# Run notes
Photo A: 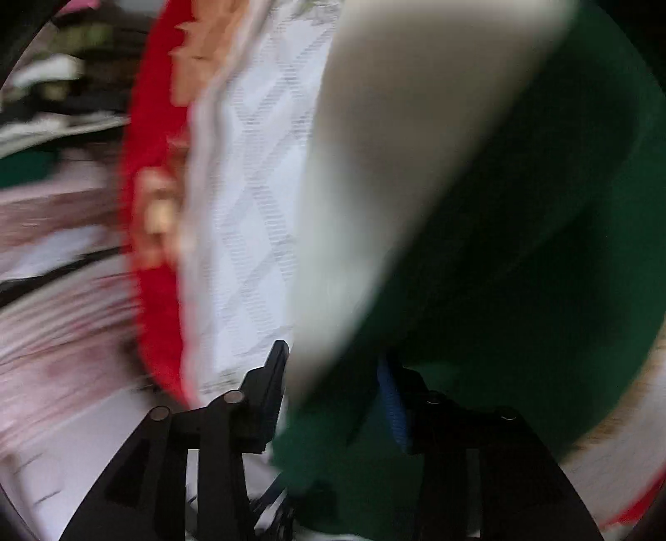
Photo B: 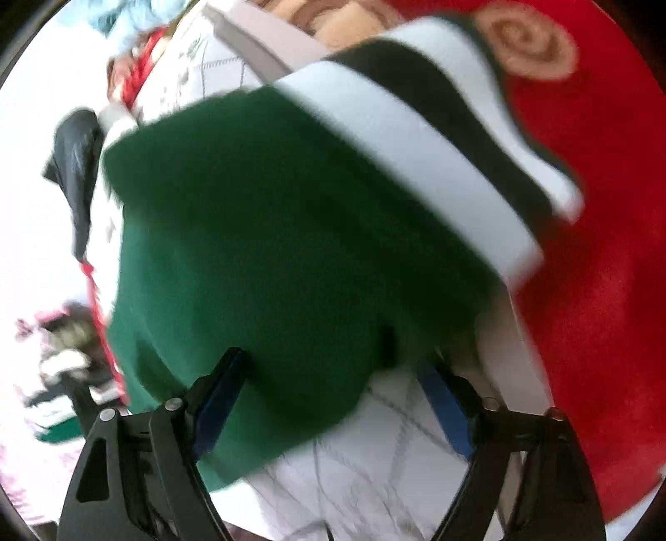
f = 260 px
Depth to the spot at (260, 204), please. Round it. approx. 11 centimetres
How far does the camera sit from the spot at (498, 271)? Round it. approx. 10 centimetres
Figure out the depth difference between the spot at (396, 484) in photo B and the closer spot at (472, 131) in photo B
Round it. approx. 5 centimetres
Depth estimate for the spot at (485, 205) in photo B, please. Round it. approx. 9 centimetres
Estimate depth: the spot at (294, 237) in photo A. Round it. approx. 21 centimetres
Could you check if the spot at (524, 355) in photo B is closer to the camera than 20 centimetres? yes
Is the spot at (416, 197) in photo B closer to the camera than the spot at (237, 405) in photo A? no
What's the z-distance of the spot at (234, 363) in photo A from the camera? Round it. approx. 31 centimetres
